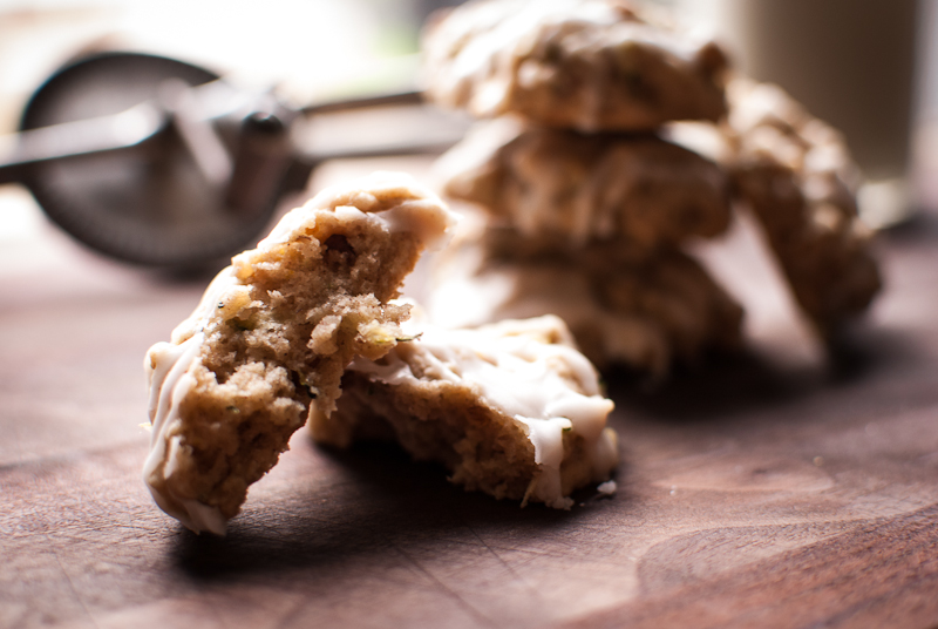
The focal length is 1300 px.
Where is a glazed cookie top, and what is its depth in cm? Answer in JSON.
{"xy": [586, 184], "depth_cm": 26.9}
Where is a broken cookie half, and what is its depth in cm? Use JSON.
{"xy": [281, 342], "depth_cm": 20.2}
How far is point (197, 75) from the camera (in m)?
0.364
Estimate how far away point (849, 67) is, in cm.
36.4
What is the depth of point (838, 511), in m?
0.211
